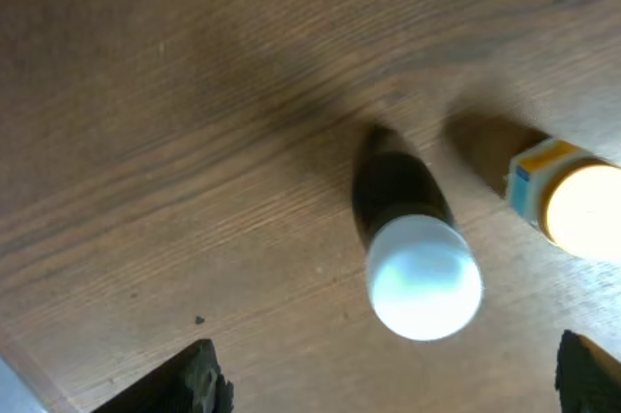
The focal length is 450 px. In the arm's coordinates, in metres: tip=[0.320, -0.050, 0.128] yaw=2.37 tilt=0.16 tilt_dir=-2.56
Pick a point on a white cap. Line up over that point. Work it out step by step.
White cap: pixel (425, 282)
Spot straight below the gripper: (367, 306)
Offset right in the picture: about 0.016 m
Offset up in the picture: about 0.007 m
Picture right, in the arm's axes = (cos(yaw), sin(yaw)) = (cos(2.37), sin(2.37)) = (-0.717, 0.697)
Picture up, in the arm's axes = (-sin(yaw), cos(yaw)) = (-0.697, -0.717)
Move = offset right * picture right + offset up * picture up = 0.016 * (-0.717, 0.697) + 0.007 * (-0.697, -0.717) = (-0.016, 0.006) m
Target = tip + move = (0.320, -0.050) + (-0.016, 0.006) = (0.304, -0.044) m
Distance to move = sqrt((-0.016)^2 + 0.006^2) = 0.017 m
Lined up before the move (within 0.02 m)? 0.017 < 0.02, so yes
